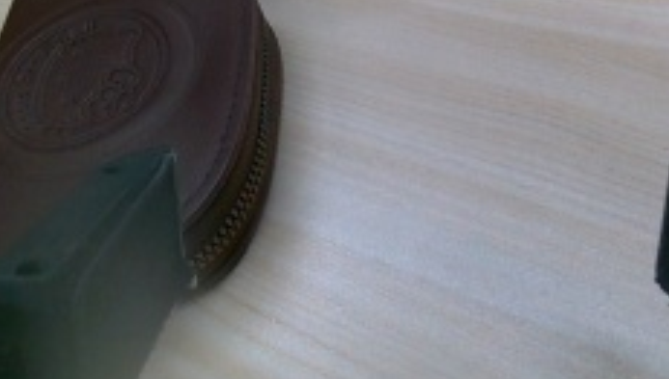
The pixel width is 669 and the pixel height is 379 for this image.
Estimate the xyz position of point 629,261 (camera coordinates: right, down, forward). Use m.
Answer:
(0.067, 0.016, 0.141)

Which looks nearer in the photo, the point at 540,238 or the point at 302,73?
the point at 540,238

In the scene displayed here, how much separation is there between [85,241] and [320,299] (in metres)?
0.087

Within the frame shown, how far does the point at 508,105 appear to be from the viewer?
16.7cm

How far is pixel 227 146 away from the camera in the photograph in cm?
14.7

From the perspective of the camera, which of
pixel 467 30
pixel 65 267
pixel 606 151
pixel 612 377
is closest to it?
pixel 65 267

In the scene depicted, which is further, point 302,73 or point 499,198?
point 302,73

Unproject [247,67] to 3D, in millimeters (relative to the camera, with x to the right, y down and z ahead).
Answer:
(-22, -31, 159)

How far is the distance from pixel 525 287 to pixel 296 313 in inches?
2.13

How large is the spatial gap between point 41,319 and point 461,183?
112mm

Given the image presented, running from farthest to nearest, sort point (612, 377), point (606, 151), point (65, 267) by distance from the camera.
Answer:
point (606, 151)
point (612, 377)
point (65, 267)

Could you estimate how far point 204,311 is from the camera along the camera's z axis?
0.160 metres

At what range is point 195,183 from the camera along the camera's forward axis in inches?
5.64

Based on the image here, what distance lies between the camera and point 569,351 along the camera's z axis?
0.136 meters

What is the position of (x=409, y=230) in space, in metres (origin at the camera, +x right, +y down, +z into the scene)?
(0.019, 0.010, 0.158)

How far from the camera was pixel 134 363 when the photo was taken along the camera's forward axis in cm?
8.5

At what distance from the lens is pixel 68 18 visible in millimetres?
183

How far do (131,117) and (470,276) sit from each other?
0.091 metres

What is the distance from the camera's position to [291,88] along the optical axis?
0.186 metres

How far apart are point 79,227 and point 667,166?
0.437ft

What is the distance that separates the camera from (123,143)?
0.154 meters

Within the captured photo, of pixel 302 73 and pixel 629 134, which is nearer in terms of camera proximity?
pixel 629 134

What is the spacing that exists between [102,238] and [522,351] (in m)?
0.097
